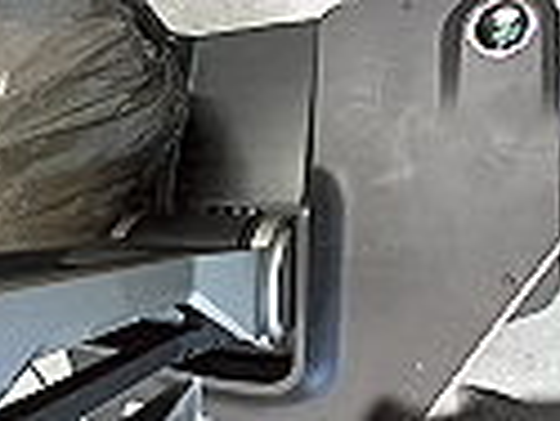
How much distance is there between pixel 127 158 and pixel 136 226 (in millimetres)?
68

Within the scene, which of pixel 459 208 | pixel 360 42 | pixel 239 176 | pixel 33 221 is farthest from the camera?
pixel 239 176

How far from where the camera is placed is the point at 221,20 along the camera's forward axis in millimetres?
764

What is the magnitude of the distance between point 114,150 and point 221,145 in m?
0.16

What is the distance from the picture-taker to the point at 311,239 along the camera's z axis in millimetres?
402

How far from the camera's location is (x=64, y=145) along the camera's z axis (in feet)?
1.08

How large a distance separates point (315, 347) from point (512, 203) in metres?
0.22

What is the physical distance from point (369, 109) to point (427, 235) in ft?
0.45

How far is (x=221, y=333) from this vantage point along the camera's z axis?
31.1cm

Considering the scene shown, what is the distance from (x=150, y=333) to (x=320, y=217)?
20.0cm

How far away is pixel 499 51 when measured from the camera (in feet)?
1.22

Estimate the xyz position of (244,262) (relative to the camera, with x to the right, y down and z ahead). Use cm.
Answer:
(-2.8, 4.0, 31.4)

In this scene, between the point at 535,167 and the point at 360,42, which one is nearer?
the point at 535,167

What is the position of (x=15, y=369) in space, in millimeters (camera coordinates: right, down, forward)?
(-103, 62, 155)

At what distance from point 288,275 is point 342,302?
2.61 inches

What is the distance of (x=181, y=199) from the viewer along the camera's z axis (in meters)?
0.50

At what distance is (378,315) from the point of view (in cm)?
37.8

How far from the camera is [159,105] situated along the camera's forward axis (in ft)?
1.25

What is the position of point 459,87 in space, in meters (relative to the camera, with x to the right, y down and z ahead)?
(0.169, -0.117, 0.386)

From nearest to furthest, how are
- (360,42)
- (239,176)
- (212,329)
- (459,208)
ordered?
(212,329) → (459,208) → (360,42) → (239,176)

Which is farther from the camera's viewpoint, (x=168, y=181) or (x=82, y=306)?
(x=168, y=181)

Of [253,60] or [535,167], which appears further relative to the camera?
[253,60]

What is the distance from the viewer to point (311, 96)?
46.7 cm
